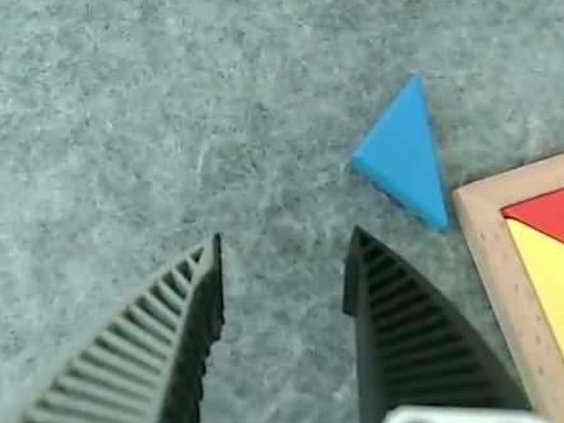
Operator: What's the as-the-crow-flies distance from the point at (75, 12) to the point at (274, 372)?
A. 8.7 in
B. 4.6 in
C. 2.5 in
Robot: B.
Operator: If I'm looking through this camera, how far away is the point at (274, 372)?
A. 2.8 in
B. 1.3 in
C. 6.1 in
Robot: C.
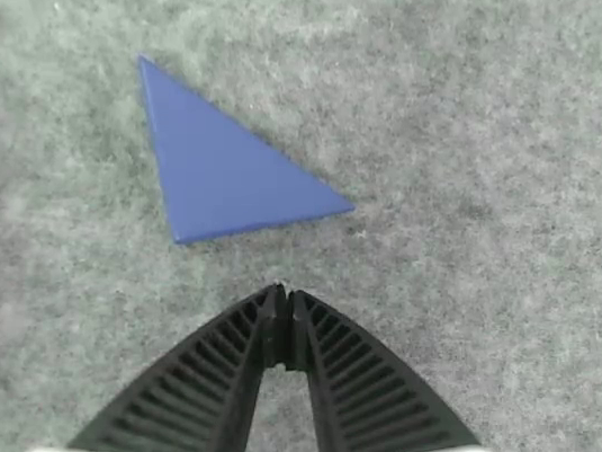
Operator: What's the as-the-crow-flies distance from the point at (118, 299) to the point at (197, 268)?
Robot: 0.8 in.
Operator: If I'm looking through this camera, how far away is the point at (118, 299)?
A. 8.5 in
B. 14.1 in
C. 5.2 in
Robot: C.
